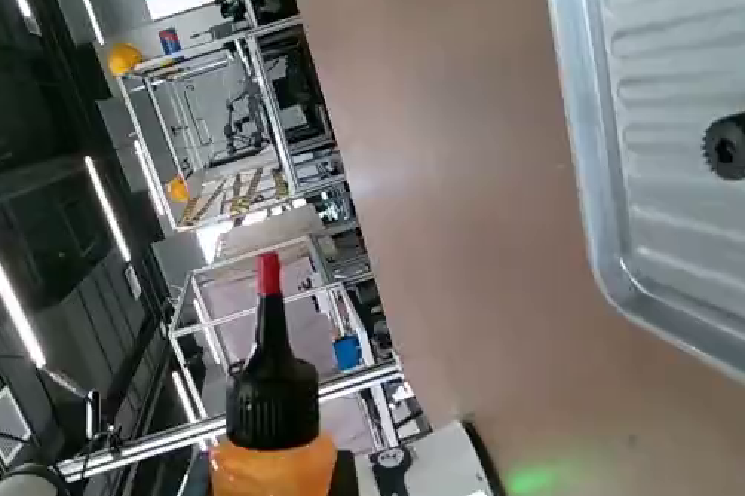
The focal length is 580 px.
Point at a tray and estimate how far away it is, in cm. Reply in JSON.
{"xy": [667, 0], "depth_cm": 21.2}
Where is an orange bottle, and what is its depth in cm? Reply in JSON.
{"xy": [270, 470], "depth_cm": 12.5}
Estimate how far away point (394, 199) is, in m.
0.846
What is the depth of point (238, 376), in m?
0.131
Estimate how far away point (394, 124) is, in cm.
70.5
